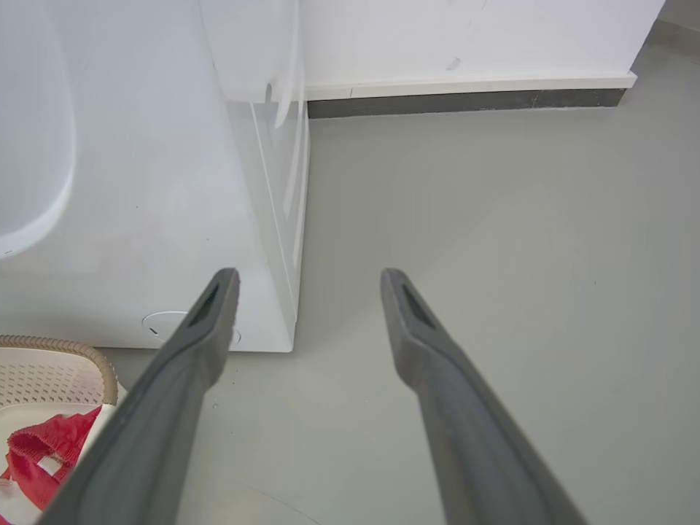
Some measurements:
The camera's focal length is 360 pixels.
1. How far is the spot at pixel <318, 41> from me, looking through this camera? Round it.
0.72 m
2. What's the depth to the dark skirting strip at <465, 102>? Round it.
0.82 m
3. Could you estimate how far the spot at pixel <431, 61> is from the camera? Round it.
0.75 m
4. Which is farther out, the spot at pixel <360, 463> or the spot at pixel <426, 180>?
The spot at pixel <426, 180>
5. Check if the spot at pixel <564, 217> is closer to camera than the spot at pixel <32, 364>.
No
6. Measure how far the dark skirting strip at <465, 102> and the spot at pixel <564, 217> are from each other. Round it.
0.35 m
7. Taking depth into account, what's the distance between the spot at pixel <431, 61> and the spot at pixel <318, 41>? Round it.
0.24 m
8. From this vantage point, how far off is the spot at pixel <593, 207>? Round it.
0.66 m
